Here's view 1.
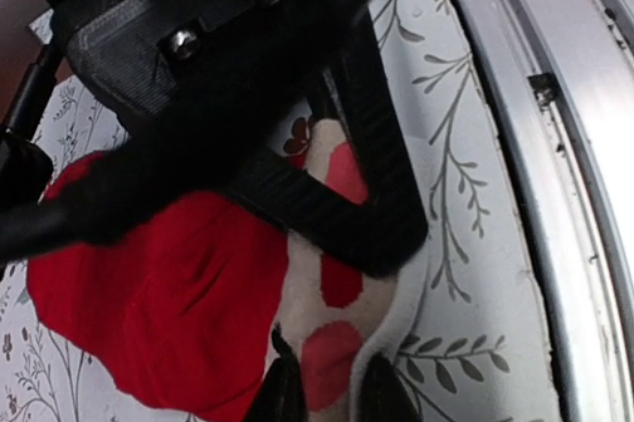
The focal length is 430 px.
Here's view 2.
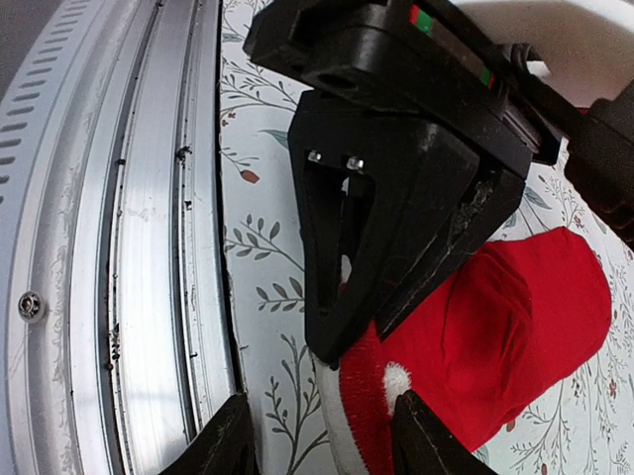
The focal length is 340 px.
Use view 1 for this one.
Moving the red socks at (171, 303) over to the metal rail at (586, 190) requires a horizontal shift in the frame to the right.
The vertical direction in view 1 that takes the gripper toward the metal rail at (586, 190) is up.
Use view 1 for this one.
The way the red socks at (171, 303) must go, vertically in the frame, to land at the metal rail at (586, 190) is up.
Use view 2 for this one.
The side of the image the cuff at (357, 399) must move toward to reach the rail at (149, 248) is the left.
